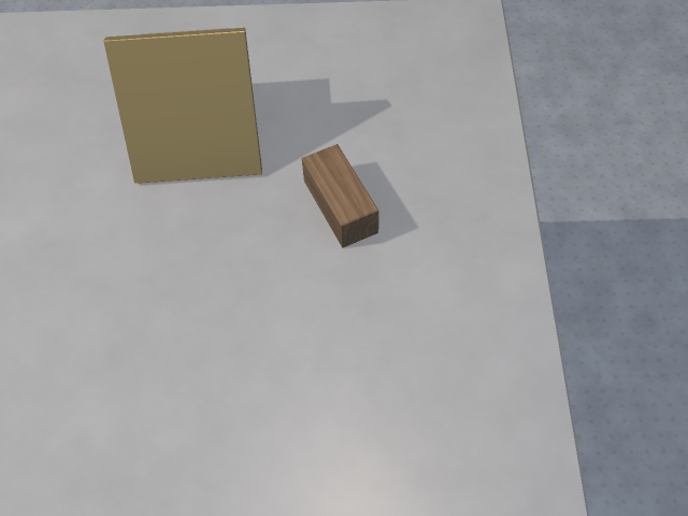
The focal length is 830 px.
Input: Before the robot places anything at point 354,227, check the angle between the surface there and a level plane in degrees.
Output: around 89 deg
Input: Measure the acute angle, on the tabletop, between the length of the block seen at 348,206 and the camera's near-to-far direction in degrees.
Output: around 23 deg
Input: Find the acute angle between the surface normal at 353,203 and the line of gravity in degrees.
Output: around 0 deg
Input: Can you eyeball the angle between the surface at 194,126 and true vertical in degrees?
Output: around 25 deg
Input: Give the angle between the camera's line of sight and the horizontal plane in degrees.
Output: around 58 deg
